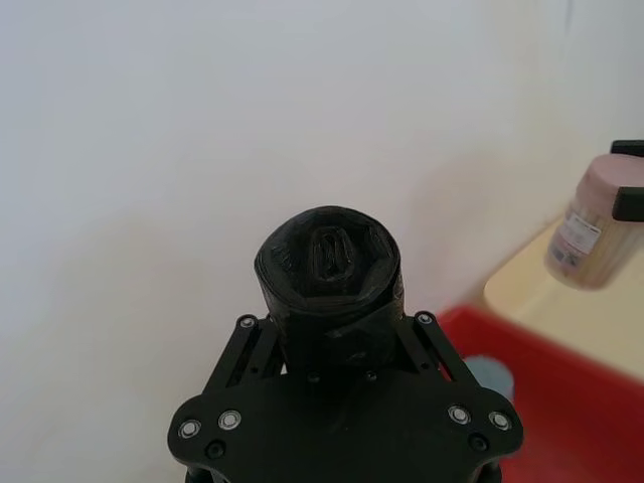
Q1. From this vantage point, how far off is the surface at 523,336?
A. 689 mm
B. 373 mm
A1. B.

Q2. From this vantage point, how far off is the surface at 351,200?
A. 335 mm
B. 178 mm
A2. A.

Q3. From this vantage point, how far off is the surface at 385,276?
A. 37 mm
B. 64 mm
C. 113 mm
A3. C.

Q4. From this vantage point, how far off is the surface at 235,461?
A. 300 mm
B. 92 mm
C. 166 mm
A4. B.

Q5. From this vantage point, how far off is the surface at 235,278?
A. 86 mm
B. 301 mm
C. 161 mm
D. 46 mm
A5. B.

